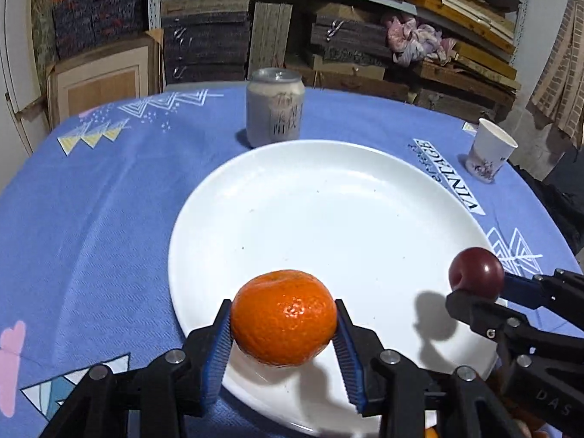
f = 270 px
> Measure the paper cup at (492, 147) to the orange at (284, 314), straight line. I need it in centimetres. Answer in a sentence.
The real-world distance between the paper cup at (492, 147) and the orange at (284, 314) is approximately 38.0 centimetres.
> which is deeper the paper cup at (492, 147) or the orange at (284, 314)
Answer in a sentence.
Of the pair the paper cup at (492, 147) and the orange at (284, 314), the one farther out is the paper cup.
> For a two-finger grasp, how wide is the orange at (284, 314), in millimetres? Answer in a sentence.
To grasp the orange at (284, 314), the gripper must open about 42 millimetres.
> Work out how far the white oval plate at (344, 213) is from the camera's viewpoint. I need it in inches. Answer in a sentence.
The distance between the lens and the white oval plate at (344, 213) is 9.1 inches.
